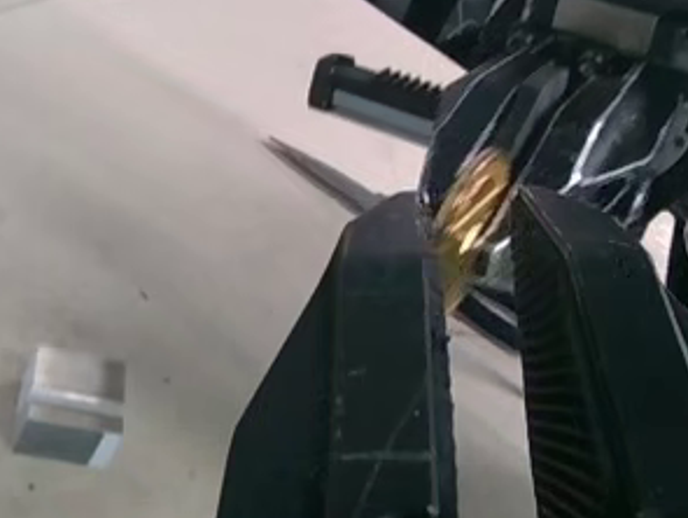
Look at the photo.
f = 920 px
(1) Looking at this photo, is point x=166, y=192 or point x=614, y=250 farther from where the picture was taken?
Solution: point x=166, y=192
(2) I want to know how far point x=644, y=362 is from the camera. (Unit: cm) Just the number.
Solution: 6.9
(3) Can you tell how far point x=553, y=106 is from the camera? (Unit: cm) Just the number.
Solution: 17.1
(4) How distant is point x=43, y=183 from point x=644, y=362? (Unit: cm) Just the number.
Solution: 34.3
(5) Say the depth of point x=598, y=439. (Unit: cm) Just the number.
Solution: 6.4
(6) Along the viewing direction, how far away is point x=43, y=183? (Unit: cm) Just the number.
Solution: 37.8
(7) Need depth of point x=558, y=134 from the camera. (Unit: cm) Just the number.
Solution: 16.2
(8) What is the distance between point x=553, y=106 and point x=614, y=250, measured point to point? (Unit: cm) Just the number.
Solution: 9.6
